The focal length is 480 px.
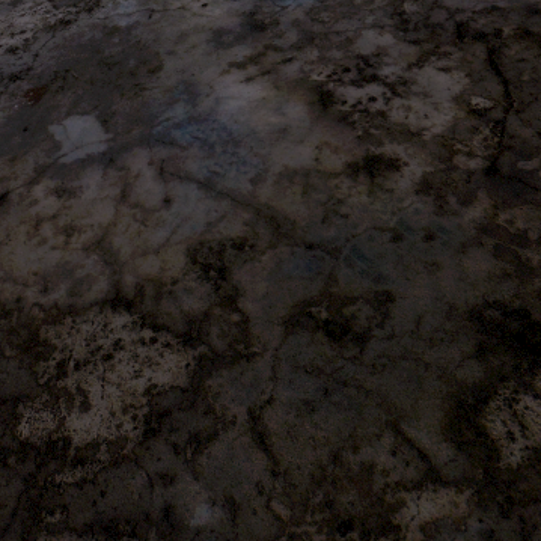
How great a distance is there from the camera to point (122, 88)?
2.87 m

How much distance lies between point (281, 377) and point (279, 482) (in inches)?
15.1

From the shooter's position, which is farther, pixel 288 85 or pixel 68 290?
pixel 288 85

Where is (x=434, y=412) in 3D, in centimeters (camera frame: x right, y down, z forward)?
(57, 50, 179)

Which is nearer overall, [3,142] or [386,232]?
[386,232]

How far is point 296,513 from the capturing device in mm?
1600

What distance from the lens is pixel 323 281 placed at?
2092 mm

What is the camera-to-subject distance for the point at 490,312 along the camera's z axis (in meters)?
2.00

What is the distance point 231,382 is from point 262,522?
0.50m

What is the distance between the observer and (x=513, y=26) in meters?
2.97

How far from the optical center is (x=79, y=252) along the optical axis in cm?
221

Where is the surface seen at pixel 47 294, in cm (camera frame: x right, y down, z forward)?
(-103, 11, 209)

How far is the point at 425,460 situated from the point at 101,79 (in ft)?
8.89

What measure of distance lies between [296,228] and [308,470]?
1.06 meters

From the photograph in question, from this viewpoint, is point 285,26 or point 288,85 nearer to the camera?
point 288,85

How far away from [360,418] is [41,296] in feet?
4.80

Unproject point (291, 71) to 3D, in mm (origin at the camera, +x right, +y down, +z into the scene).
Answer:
(98, -1132, 2864)

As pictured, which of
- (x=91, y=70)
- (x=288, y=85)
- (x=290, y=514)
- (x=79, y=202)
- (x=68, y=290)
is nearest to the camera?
(x=290, y=514)

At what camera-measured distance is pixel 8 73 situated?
119 inches

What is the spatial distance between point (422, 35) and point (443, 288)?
5.53 feet

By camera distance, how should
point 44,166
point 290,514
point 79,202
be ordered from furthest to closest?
point 44,166 > point 79,202 > point 290,514

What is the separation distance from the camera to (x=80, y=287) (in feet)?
6.90

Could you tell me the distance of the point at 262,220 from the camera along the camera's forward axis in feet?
7.48
